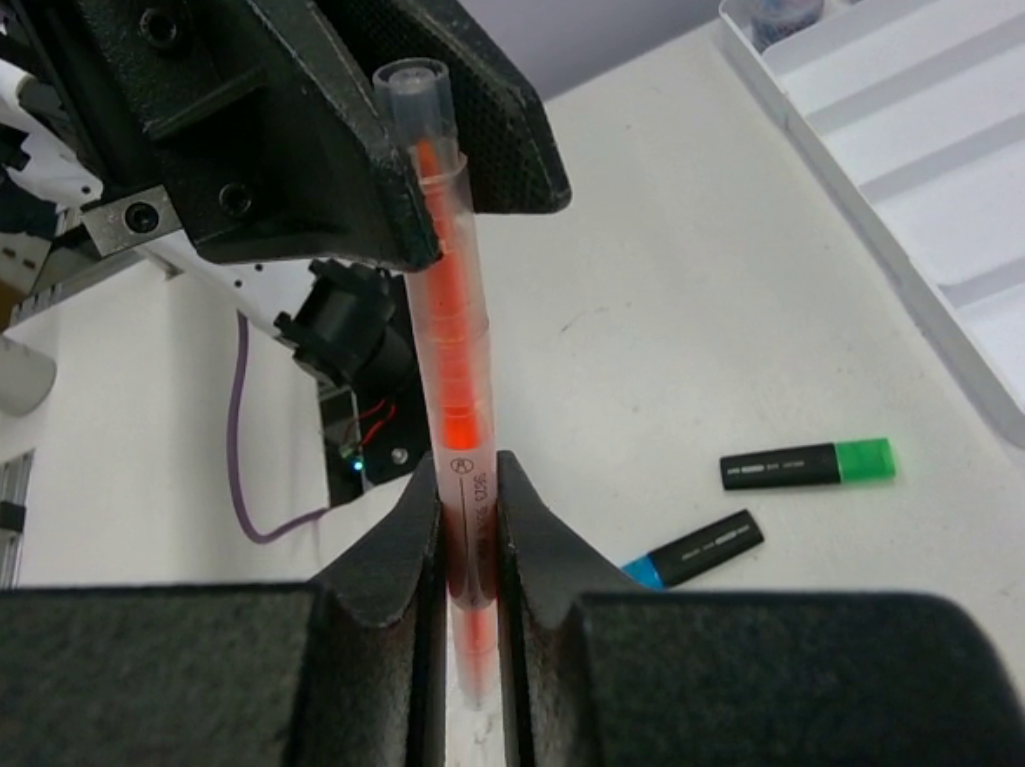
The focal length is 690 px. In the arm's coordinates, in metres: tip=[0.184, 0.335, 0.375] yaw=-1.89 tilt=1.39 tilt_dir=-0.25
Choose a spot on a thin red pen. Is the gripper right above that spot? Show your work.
Thin red pen: pixel (455, 369)
Where the gripper would land: (700, 635)
Offset right in the image ≈ 0.018 m, ignoring height (the point only appears left of the landing spot because of the viewpoint)
Offset up in the image ≈ -0.010 m, ignoring height (the point only appears above the landing spot because of the viewpoint)
Image right, in the arm's axes = (cos(yaw), sin(yaw)) = (cos(-1.89), sin(-1.89)) = (-0.314, -0.949)
Image up, in the arm's axes = (-sin(yaw), cos(yaw)) = (0.949, -0.314)
Move = offset right * image right + offset up * image up = 0.018 * (-0.314, -0.949) + (-0.010) * (0.949, -0.314) = (-0.015, -0.014) m
Target = tip + move = (0.184, 0.335) + (-0.015, -0.014) = (0.169, 0.321) m
Distance to move = sqrt((-0.015)^2 + (-0.014)^2) = 0.021 m
Lined up (within 0.02 m)? 0.021 >= 0.02, so no
